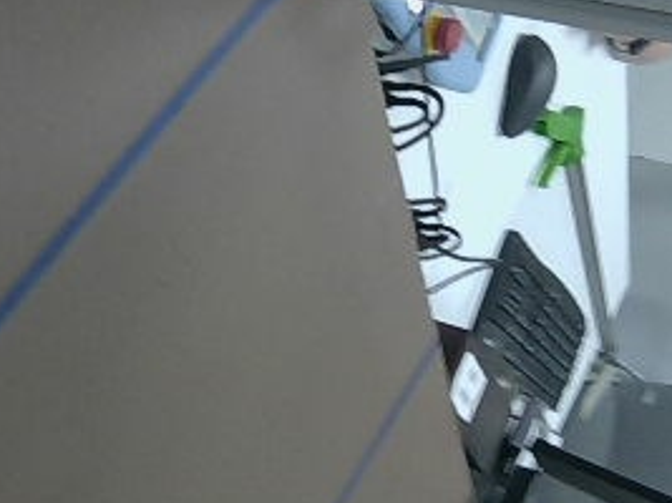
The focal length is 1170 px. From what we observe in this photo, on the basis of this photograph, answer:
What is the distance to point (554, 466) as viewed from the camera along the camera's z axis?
3.645 feet

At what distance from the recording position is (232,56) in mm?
630

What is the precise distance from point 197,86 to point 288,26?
87 millimetres

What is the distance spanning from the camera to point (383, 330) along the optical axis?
96.1cm

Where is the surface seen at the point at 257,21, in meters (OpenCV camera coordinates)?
(-0.042, -0.125, 0.641)

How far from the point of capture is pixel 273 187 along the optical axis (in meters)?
0.72

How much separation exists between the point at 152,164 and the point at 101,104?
59 mm

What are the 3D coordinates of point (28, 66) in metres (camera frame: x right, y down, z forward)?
(-0.127, -0.077, 0.493)

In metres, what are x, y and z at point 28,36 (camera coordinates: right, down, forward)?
(-0.125, -0.088, 0.487)

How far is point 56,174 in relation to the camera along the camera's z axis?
532 millimetres

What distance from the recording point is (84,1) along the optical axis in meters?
0.51

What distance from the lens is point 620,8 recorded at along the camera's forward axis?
1.825ft

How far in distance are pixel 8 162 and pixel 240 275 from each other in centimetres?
23.2

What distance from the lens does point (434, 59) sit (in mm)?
1003

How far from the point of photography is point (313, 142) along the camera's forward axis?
74.3 cm
